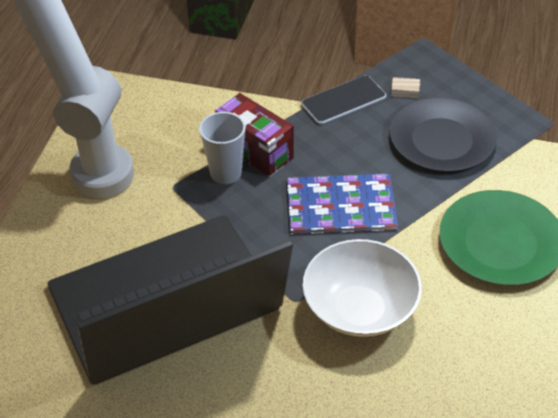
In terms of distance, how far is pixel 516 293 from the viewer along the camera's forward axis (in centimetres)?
160.1

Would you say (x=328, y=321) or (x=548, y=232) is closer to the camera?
(x=328, y=321)

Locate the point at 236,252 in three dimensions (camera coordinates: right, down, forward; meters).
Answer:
(-0.068, 0.070, 1.650)

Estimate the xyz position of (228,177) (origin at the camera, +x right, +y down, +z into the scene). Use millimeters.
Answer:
(-86, -55, 1754)

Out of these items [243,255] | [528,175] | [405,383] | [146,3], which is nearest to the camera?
[405,383]

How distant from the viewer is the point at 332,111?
187.8cm

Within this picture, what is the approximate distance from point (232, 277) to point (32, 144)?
181.2 cm

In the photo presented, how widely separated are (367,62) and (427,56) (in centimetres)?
129.5

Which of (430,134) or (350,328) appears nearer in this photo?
(350,328)

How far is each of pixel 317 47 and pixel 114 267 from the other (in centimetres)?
187.2

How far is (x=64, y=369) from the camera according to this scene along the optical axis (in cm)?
152.0

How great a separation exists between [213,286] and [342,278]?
0.916 feet

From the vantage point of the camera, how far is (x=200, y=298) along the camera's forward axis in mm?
1421

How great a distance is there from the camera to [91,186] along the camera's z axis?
172.8 centimetres

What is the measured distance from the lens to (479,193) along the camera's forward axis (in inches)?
67.68

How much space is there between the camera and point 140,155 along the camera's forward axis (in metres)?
1.822

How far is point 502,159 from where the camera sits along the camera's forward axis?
1.798 metres
